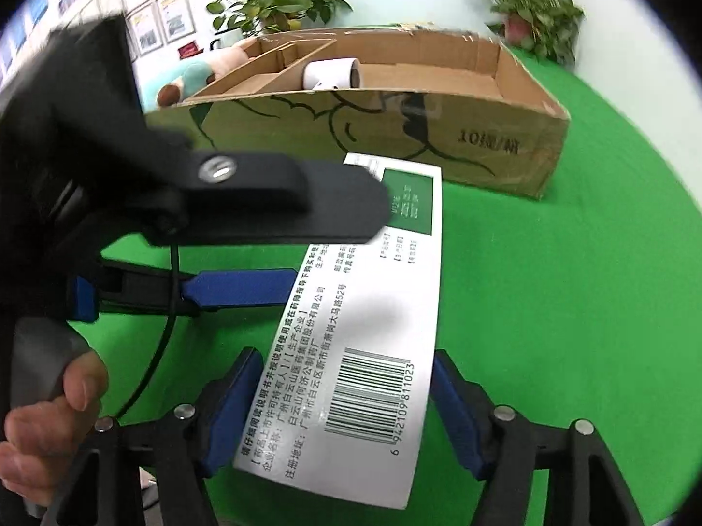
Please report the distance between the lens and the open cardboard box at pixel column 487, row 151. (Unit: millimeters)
It's 174 mm away.
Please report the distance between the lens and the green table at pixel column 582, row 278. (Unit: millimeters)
It's 146 mm away.
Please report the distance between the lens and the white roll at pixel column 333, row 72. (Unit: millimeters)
It's 254 mm away.
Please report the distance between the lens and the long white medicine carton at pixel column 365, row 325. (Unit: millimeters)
It's 107 mm away.
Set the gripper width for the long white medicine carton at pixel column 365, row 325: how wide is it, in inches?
2.3 in
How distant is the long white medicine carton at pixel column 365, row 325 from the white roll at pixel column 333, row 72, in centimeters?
Straight line: 26.8 cm.
